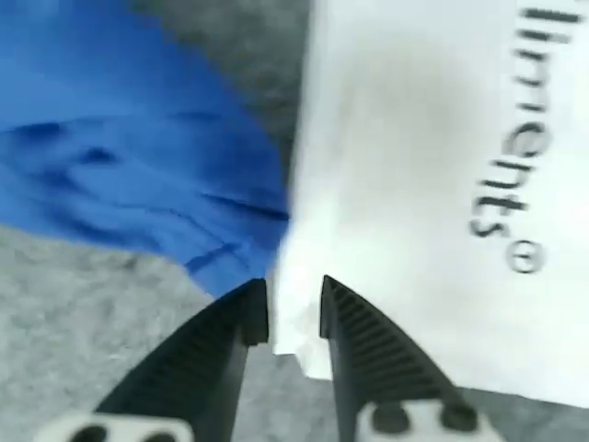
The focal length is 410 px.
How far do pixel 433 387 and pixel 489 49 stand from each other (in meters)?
0.11

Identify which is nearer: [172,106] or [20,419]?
[172,106]

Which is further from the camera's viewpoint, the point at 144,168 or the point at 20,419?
the point at 20,419

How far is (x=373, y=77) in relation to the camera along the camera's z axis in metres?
0.14

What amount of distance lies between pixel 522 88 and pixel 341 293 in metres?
0.10

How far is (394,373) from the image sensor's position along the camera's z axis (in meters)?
0.09

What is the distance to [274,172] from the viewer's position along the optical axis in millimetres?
135

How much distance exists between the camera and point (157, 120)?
11.3 cm

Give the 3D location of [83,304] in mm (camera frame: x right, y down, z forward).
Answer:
(-84, 33, 168)

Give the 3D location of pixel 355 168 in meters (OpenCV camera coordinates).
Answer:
(0.023, -0.020, 0.152)

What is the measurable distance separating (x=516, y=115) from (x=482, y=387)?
11.2 cm

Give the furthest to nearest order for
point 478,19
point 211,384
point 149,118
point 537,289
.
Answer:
point 537,289
point 478,19
point 149,118
point 211,384

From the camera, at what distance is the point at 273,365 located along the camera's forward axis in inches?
6.89

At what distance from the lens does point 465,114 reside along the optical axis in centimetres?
14.6

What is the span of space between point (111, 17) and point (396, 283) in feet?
0.42

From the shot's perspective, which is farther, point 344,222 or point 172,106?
point 344,222

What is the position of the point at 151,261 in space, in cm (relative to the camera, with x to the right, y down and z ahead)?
(-5.5, 1.5, 16.3)

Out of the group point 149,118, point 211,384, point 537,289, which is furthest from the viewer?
point 537,289

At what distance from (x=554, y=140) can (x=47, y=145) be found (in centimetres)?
16.9

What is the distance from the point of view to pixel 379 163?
5.97 inches

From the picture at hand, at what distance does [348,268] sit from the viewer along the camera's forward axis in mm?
163

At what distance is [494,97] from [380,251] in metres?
0.07

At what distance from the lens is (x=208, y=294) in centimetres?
16.6
